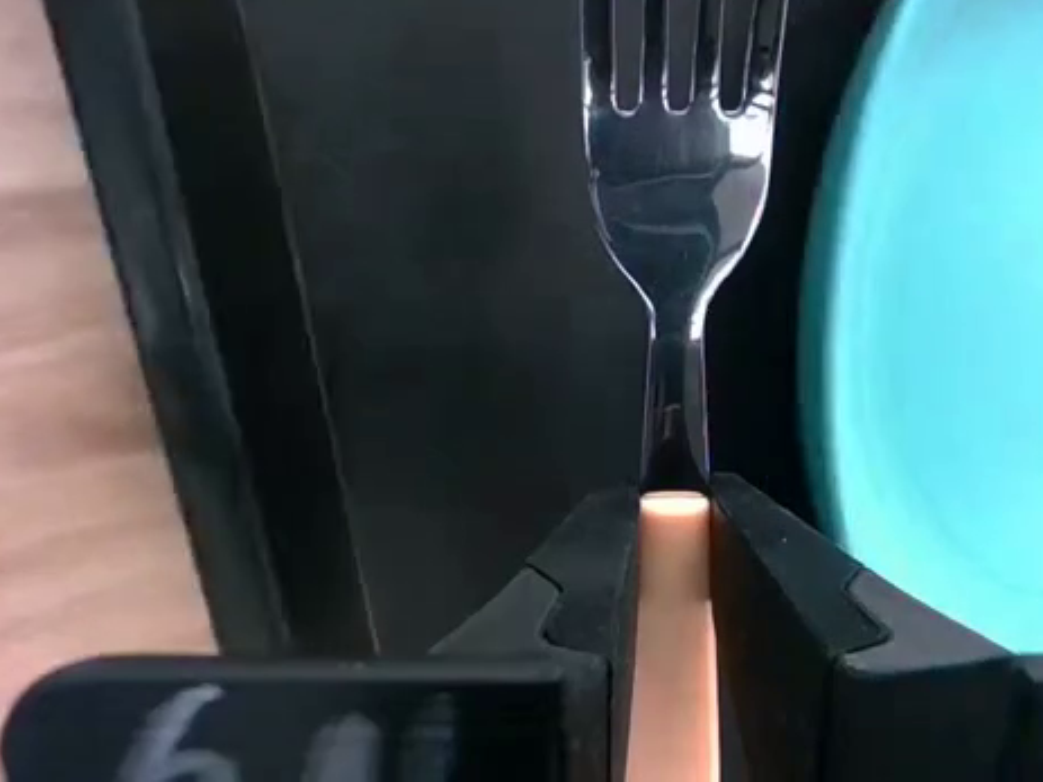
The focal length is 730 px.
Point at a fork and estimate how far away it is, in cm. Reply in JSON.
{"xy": [679, 154], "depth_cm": 9.4}
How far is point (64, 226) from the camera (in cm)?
11.2
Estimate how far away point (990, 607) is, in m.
0.195
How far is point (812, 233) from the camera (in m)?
0.139
